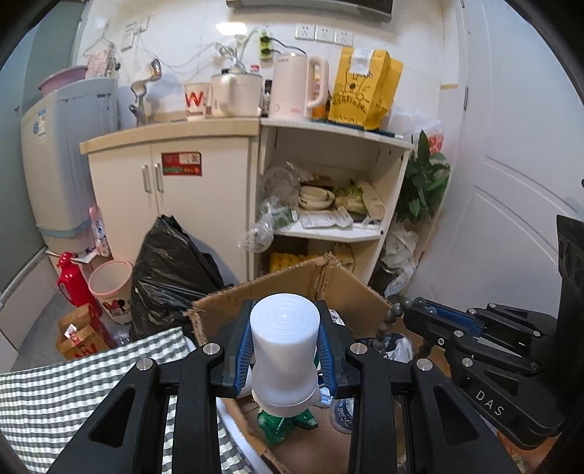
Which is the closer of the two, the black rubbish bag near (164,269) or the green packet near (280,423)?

the green packet

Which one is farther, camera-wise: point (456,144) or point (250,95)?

point (456,144)

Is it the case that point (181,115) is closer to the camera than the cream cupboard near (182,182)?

no

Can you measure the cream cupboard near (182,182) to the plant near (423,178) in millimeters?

862 millimetres

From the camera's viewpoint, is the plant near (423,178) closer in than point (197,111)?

no

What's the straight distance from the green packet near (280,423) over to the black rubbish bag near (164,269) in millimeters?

614 millimetres

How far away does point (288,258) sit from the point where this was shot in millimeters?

1069 millimetres

